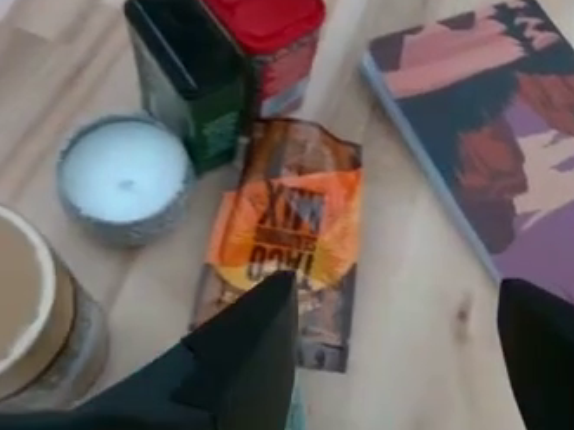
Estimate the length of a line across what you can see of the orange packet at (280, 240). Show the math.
Physical size ≈ 7.6 cm
Opposite edges: (213, 232), (357, 251)
Apparent size = √((357 - 213)² + (251 - 232)²) = 145 px
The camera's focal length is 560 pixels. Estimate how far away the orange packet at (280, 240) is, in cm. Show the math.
Distance from the camera = focal length · physical size / apparent size = 560 · 7.6 / 145 = 29.4 cm
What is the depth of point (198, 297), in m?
0.28
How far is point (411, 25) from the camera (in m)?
0.38
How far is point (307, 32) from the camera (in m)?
0.27
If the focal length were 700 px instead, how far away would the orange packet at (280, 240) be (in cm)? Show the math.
Distance from the camera = focal length · physical size / apparent size = 700 · 7.6 / 145 = 36.7 cm
